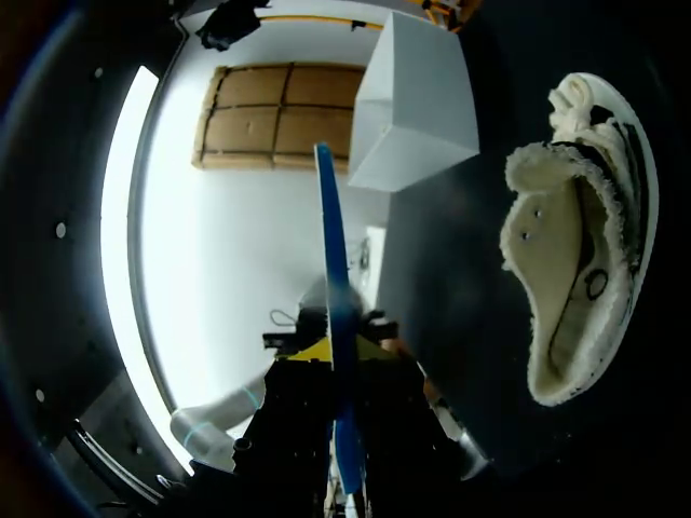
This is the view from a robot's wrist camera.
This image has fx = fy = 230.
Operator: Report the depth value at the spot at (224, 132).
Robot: 120.4 cm
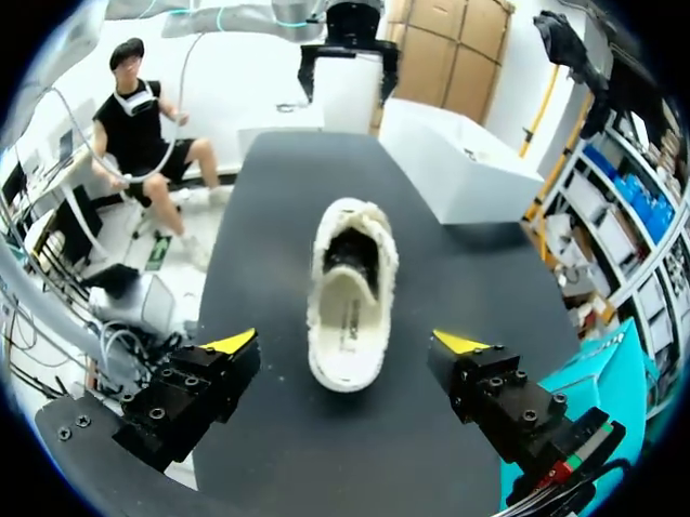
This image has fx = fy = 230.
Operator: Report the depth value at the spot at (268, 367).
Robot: 21.9 cm
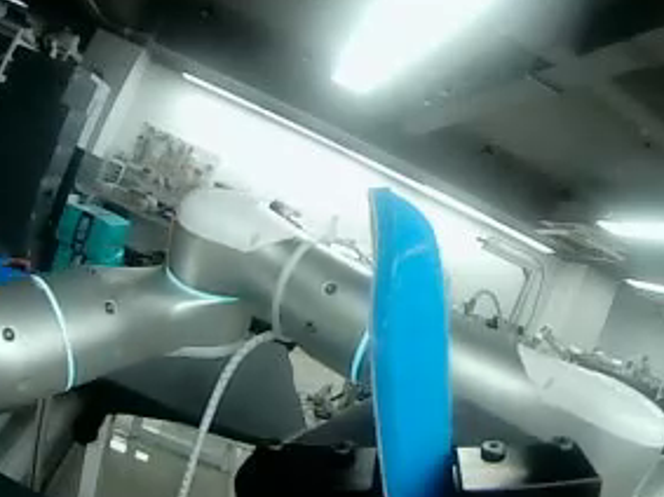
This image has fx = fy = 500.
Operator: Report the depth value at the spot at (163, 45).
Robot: 495.4 cm
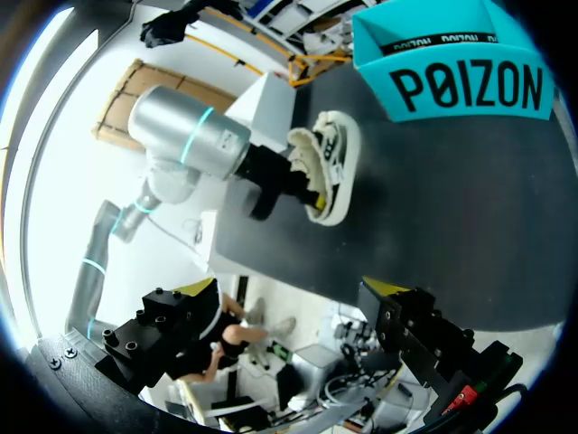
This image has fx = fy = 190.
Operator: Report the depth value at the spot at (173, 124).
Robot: 20.4 cm
